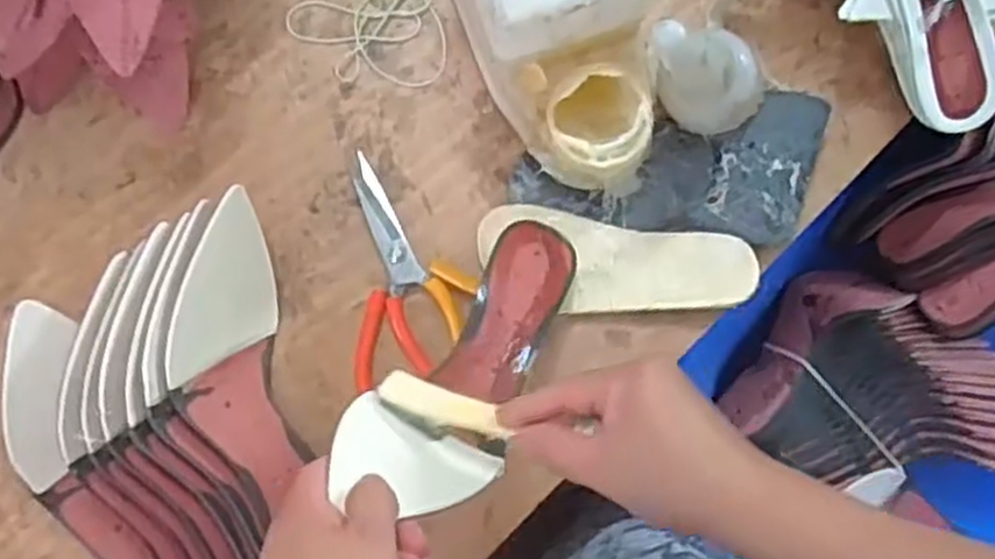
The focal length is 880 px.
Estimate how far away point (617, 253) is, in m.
0.577
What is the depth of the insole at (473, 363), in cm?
51.2
